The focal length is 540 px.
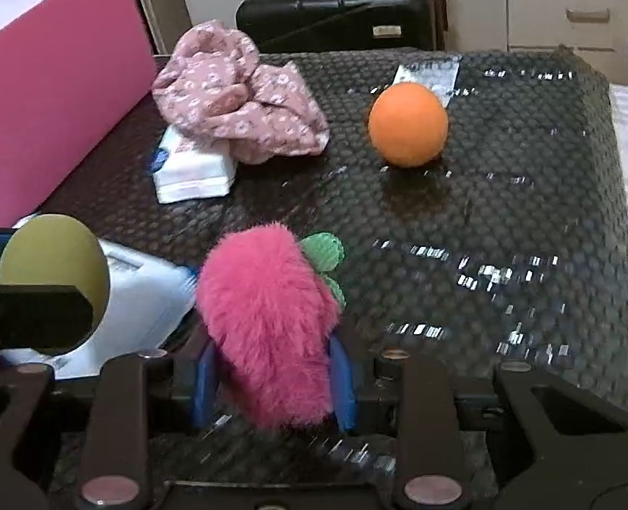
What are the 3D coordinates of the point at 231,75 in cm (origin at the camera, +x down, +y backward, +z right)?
(-9.4, -27.5, -4.3)

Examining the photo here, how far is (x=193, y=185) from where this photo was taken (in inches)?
11.38

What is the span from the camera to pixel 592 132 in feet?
0.90

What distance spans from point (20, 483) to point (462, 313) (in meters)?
0.18

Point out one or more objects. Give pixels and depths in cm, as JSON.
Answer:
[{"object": "toy", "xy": [56, 270], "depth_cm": 15.9}, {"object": "orange soft ball", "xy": [407, 124], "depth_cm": 25.8}, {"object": "pink floral cloth", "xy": [237, 100], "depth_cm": 27.3}, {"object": "black suitcase", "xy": [346, 8], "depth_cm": 84.1}, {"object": "fluffy magenta plush", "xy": [264, 332], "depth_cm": 12.9}]

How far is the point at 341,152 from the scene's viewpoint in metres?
0.30

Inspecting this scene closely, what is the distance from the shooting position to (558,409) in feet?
0.27

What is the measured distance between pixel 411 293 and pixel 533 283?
52mm

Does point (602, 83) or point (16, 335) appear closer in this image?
point (16, 335)

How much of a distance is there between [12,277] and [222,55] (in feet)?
0.61

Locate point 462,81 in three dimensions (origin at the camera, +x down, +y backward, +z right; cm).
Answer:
(-10.6, -32.2, 9.4)

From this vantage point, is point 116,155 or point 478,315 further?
point 116,155

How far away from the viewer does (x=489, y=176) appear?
264 millimetres

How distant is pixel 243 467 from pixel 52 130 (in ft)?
0.81

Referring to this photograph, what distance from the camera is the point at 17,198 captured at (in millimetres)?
295

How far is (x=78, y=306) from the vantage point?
14.8cm

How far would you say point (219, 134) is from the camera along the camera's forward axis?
0.27m

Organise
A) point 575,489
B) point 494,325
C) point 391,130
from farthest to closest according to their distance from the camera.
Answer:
point 391,130 > point 494,325 > point 575,489
